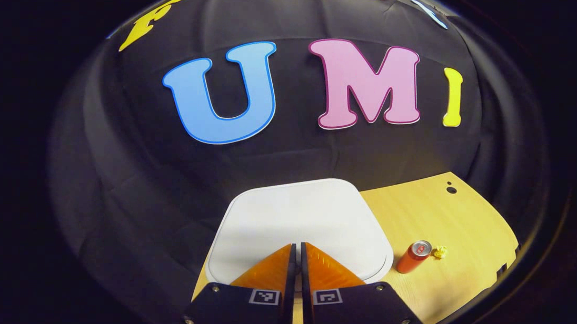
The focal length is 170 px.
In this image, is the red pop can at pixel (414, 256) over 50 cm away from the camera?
No.
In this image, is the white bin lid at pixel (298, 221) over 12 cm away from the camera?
Yes.
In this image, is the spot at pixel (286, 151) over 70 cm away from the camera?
No.
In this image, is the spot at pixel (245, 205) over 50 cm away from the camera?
No.
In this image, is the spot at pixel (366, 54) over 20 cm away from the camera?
Yes.
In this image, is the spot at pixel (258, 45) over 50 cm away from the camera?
No.
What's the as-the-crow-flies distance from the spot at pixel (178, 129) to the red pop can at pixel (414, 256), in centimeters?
I'd say 74.5 cm.
